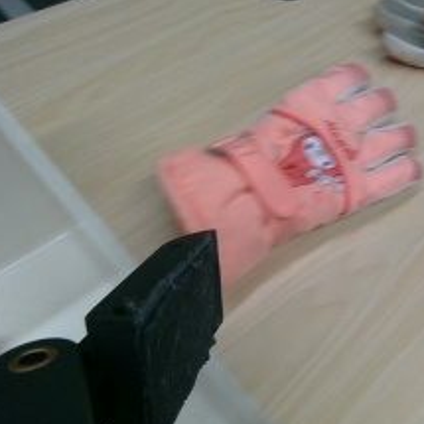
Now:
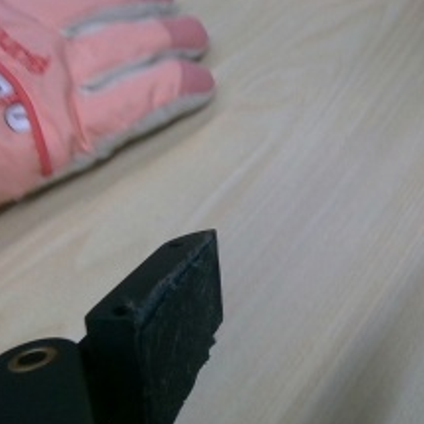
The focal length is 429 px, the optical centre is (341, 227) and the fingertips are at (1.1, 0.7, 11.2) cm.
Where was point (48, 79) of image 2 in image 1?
[354, 163]
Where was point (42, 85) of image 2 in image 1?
[351, 166]
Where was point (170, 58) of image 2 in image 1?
[405, 154]
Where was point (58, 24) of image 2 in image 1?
[357, 130]
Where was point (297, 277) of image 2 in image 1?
out of view
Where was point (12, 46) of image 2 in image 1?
[341, 142]
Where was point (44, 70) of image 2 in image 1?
[353, 157]
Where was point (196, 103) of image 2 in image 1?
[413, 184]
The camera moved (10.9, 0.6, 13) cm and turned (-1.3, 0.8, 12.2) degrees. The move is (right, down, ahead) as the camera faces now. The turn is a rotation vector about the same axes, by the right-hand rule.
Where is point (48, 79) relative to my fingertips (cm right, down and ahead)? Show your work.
Same point in image 1: (354, 163)
Lens distortion: small
With the camera's turn undone = (354, 163) rotated by (1.3, -0.8, -12.2) degrees = (333, 152)
Shift in x = 333 - 48 = 285 px
Pixels from centre = 333 - 341 = -8 px
Depth = (focal length * move right - pixels from centre * move ahead) / shift = (429 * 10.9 - (-8) * 13) / 285 = (4676.1 - (-104)) / 285 = 4780.1 / 285 = 16.8 cm
Right of the camera: about -11.6 cm
Down from the camera: about -5.9 cm
From the fingertips = (right, down, depth) - fingertips = (-11.6, -5.9, 16.8) - (1.1, 0.7, 11.2) = (-12.7, -6.6, 5.6) cm
Is that point where the fingertips would close? no
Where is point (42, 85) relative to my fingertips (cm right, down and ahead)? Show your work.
Same point in image 1: (351, 166)
Lens distortion: small
With the camera's turn undone = (351, 166) rotated by (1.3, -0.8, -12.2) degrees = (331, 156)
Shift in x = 331 - 42 = 289 px
Pixels from centre = 331 - 341 = -10 px
Depth = (focal length * move right - pixels from centre * move ahead) / shift = (429 * 10.9 - (-10) * 13) / 289 = (4676.1 - (-130)) / 289 = 4806.1 / 289 = 16.6 cm
Right of the camera: about -11.7 cm
Down from the camera: about -5.6 cm
From the fingertips = (right, down, depth) - fingertips = (-11.7, -5.6, 16.6) - (1.1, 0.7, 11.2) = (-12.8, -6.3, 5.4) cm
Is that point where the fingertips would close? no
